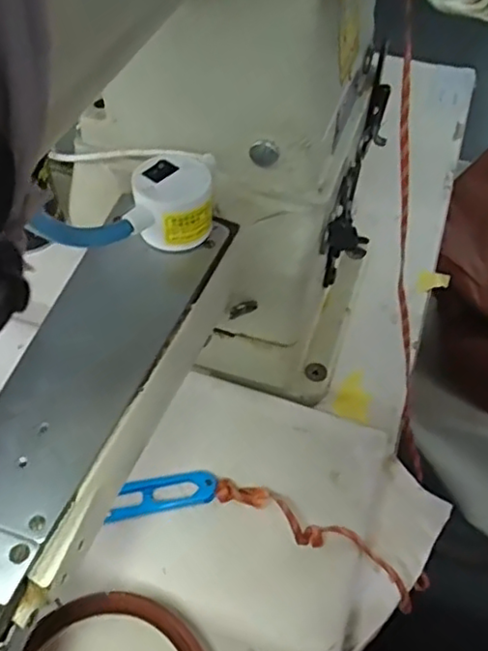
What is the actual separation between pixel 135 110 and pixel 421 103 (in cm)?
39.1

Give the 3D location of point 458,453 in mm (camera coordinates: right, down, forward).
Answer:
(226, 134, 673)

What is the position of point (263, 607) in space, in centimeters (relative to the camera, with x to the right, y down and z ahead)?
(1.0, 14.6, 33.3)

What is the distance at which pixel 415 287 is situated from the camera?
49.7cm

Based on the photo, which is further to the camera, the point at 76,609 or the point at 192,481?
the point at 192,481

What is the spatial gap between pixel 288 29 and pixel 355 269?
0.260 metres

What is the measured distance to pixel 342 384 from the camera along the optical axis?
0.446 meters

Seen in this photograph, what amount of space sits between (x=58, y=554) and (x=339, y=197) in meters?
0.242

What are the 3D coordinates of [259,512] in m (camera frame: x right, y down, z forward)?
(0.009, 0.103, 0.355)

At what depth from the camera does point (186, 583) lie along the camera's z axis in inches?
13.43

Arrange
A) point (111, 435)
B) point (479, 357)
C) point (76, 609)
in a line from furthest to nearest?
point (479, 357) → point (76, 609) → point (111, 435)

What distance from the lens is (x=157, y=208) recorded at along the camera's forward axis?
0.934 feet

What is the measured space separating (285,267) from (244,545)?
15.1cm

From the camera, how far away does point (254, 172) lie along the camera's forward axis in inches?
12.73

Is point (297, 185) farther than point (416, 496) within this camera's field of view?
No

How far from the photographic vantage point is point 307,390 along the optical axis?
0.434 metres

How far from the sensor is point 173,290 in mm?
289

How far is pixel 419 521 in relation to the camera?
398 millimetres

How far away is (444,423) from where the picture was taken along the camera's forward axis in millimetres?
662

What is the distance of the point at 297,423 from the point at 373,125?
196 millimetres

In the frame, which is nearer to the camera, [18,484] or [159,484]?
[18,484]

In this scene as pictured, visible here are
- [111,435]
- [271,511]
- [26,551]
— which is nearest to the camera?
[26,551]
